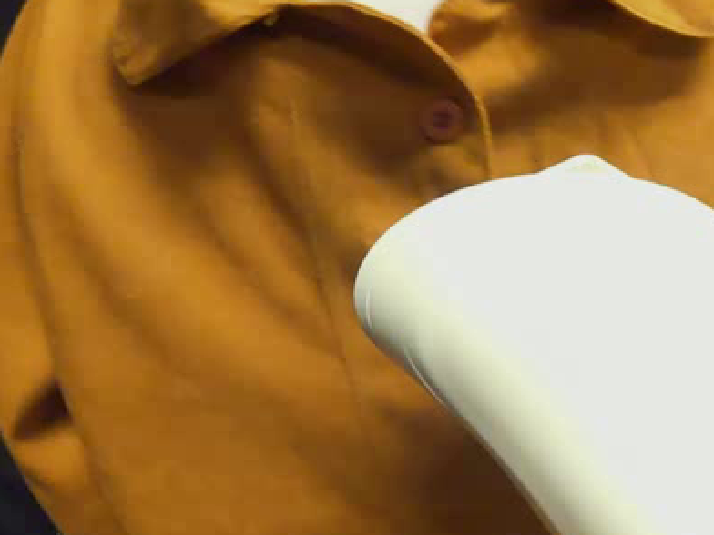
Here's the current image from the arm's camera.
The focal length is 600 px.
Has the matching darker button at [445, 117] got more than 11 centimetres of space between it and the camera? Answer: yep
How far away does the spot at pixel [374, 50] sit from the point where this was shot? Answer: 18.5 centimetres
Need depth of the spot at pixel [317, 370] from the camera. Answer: 20.9 centimetres
